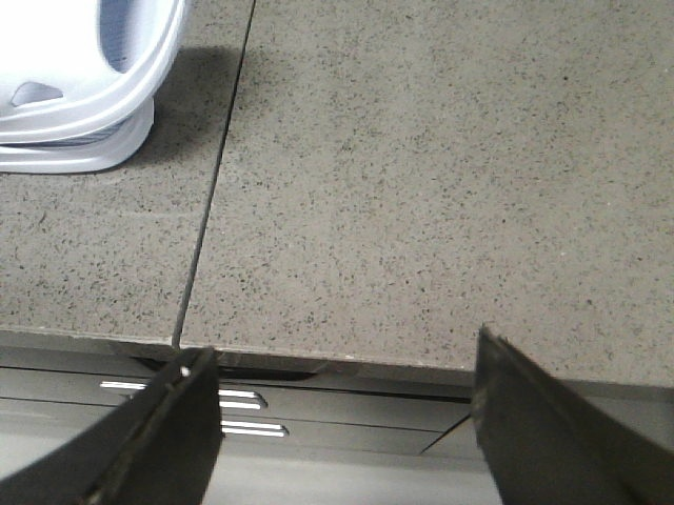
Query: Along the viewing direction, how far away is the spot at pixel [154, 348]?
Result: 299 millimetres.
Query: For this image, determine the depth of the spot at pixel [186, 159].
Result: 351 millimetres.
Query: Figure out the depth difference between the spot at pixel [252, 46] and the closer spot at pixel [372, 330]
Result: 104 millimetres.
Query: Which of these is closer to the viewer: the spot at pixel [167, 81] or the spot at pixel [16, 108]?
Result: The spot at pixel [16, 108].
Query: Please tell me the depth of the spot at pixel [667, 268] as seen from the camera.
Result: 307 millimetres.
